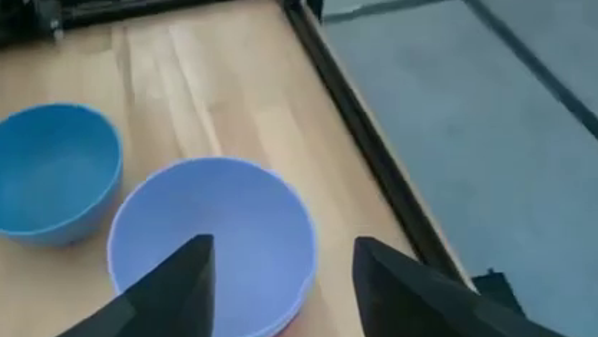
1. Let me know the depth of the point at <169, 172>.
Looks like 360 mm.
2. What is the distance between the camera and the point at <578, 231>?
Around 1567 mm.
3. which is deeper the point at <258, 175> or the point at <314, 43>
The point at <314, 43>.
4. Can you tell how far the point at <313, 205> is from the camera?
It's 484 mm away.
